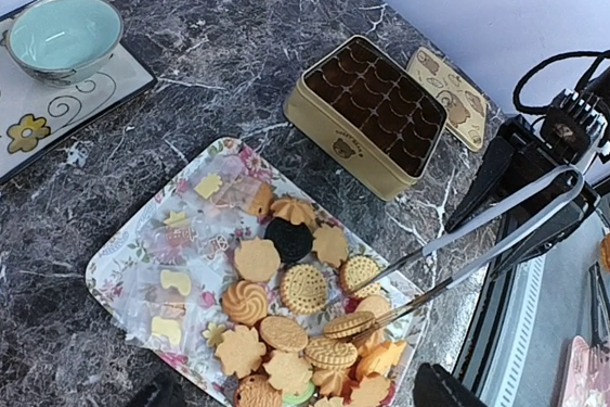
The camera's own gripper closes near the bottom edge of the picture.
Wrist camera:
the floral tray at <127, 250> from gripper fingertips:
0.248 m
